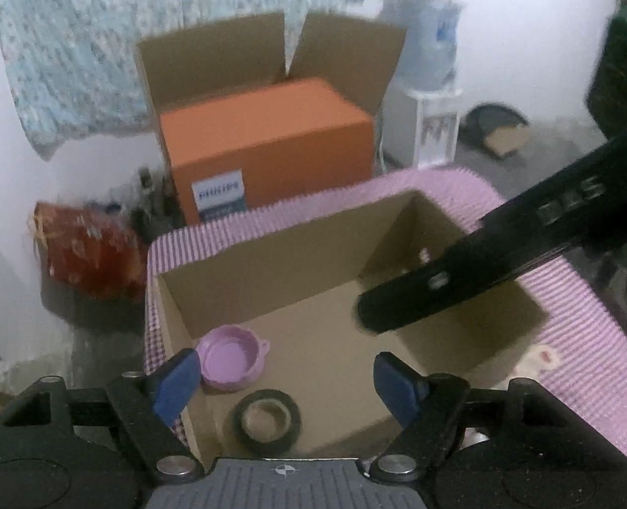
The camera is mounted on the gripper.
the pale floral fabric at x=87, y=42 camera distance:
889 millimeters
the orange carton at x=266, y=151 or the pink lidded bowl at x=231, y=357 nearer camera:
the pink lidded bowl
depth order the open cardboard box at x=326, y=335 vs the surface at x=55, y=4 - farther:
the surface at x=55, y=4
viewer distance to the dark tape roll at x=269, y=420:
317 millimeters
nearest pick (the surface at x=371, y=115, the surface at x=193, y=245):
the surface at x=193, y=245
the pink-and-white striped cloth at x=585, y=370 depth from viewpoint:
333 millimeters
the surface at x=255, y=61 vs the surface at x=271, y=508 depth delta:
855 millimeters
